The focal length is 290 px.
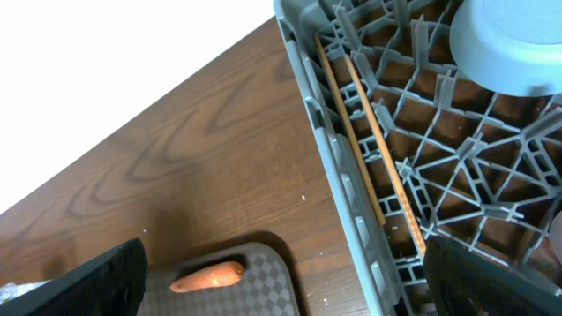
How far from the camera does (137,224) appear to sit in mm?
489

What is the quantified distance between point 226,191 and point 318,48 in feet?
0.76

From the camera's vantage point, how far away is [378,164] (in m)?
0.31

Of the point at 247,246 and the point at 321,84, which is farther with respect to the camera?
the point at 247,246

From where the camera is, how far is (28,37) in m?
0.32

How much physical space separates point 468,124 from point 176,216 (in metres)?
0.41

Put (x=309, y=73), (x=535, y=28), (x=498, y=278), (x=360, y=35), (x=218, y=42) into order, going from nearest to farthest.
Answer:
(x=498, y=278)
(x=535, y=28)
(x=309, y=73)
(x=360, y=35)
(x=218, y=42)

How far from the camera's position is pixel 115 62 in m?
0.39

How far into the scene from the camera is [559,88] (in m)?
0.21

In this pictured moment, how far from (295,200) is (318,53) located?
18.5 cm

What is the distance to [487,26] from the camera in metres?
0.21

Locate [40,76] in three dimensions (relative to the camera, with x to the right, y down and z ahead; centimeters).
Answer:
(-31.8, -10.8, 37.1)

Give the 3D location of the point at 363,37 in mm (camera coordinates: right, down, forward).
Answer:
(97, -142, 336)

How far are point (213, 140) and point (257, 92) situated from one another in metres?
0.10

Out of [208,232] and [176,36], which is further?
[208,232]

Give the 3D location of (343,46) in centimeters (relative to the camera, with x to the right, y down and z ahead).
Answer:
(7.5, -13.4, 34.2)

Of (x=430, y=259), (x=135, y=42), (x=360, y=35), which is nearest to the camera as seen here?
(x=430, y=259)

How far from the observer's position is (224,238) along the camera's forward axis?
15.90 inches

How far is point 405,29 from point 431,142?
133 millimetres

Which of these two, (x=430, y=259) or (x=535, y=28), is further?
(x=535, y=28)

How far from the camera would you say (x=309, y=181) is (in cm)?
35.9

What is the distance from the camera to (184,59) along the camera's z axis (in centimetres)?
43.4

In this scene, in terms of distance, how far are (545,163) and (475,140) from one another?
0.10m
